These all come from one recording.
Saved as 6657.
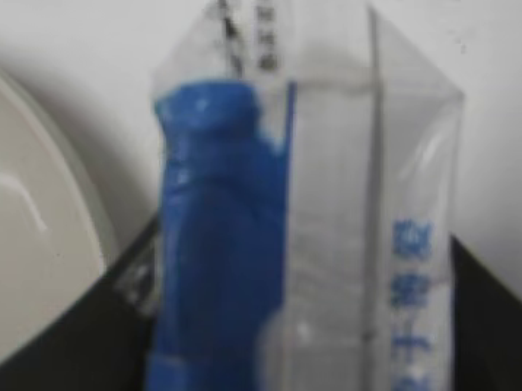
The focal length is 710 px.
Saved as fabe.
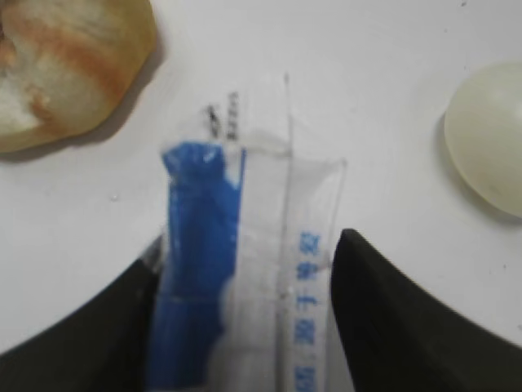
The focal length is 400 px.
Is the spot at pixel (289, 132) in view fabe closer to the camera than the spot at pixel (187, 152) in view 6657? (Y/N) N.
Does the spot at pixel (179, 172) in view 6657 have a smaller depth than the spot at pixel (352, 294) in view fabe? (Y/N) Y.
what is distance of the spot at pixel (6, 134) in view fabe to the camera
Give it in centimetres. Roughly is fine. 17 centimetres.
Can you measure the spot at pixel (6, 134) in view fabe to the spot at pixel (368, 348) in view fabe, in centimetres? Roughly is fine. 16 centimetres.
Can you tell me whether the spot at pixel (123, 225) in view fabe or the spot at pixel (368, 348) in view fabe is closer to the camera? The spot at pixel (368, 348) in view fabe.
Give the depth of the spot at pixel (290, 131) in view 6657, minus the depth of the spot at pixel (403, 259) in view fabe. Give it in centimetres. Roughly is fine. -9 centimetres.
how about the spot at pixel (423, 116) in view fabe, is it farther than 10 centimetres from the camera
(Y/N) Y.
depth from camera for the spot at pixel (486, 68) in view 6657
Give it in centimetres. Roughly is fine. 16 centimetres.
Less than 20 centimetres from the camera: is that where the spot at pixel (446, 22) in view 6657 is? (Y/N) Y.
